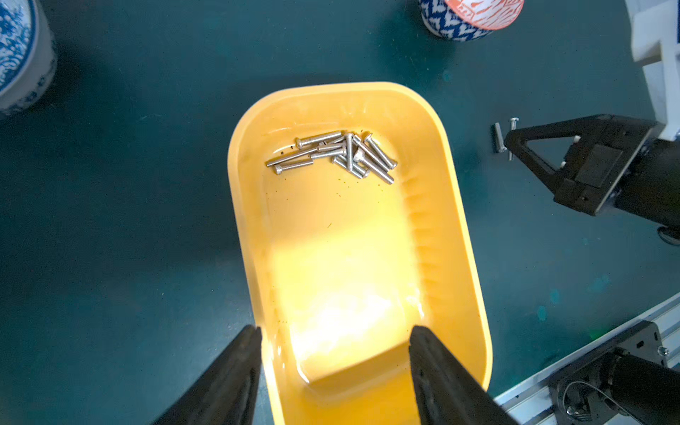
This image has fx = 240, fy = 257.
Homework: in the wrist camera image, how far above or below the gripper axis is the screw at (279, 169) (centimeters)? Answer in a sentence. In the gripper frame, the vertical correction needed to align with the screw at (279, 169) is 2.2 centimeters up.
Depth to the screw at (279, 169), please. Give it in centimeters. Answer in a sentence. The distance between the lens and the screw at (279, 169) is 20.6 centimeters.
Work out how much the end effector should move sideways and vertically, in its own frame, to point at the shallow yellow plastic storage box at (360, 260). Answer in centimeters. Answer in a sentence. To line the gripper up with the shallow yellow plastic storage box at (360, 260) in its own frame, it should move 2.2 centimeters right and 5.5 centimeters down.
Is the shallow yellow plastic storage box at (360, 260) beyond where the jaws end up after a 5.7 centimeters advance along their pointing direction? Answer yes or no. Yes.
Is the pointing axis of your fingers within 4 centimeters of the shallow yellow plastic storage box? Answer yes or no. No.
